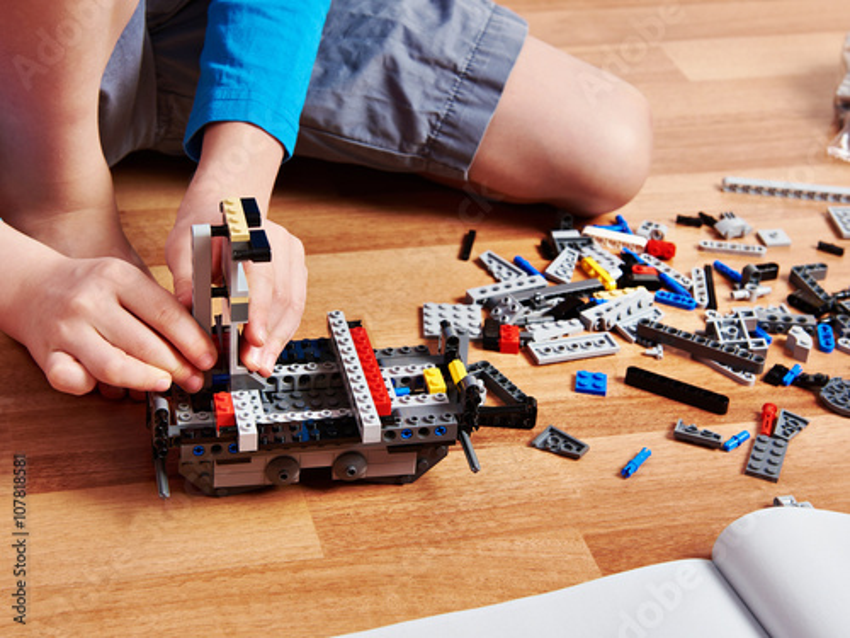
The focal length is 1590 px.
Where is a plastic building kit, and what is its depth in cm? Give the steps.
Pixel: (311, 393)
Endpoints: (152, 393), (532, 424)
Span in pixels = sqrt((532 - 152)**2 + (424 - 393)**2) = 381 px
Real span ~ 20.0 cm
Distance = focal length * real span / span in pixels = 1590 * 20.0 / 381 = 83.5 cm
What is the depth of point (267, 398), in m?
0.838
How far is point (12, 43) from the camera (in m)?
0.866
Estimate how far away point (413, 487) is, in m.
0.865
